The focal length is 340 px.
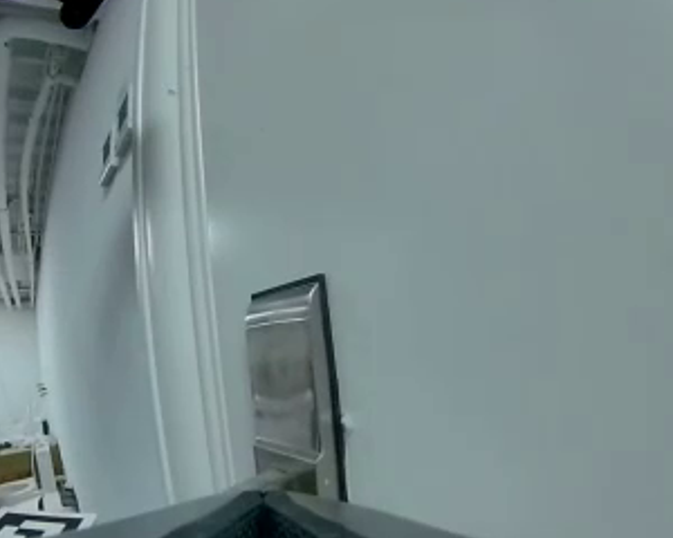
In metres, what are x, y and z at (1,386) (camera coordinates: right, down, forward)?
(-4.027, 1.286, 2.712)

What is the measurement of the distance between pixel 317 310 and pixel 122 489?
0.698 meters

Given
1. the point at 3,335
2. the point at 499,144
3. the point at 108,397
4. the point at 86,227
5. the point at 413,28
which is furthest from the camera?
the point at 3,335

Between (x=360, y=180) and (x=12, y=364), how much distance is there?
4941 millimetres

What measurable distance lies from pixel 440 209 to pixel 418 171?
22mm

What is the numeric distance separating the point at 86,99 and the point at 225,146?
3.192ft

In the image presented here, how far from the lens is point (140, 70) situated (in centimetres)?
36.6

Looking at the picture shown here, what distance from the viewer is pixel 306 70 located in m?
0.211

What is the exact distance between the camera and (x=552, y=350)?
0.117 meters

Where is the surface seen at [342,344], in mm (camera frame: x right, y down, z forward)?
(4, 40, 182)

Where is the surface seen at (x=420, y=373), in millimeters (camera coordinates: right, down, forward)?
(39, 46, 150)

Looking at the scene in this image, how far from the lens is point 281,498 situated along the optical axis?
89 mm

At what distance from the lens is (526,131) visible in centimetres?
12.8

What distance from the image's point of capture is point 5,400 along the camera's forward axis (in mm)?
2702

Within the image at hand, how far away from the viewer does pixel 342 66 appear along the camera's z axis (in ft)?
0.628

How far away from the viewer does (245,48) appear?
0.261m

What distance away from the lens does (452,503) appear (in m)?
0.131

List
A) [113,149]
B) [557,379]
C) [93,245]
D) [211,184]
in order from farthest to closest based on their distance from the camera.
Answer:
1. [93,245]
2. [113,149]
3. [211,184]
4. [557,379]

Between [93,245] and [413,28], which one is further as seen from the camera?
[93,245]

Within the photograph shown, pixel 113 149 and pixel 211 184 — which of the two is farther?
pixel 113 149

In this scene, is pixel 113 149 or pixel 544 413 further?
pixel 113 149

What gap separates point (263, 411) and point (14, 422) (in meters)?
4.846

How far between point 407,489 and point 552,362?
0.301 ft
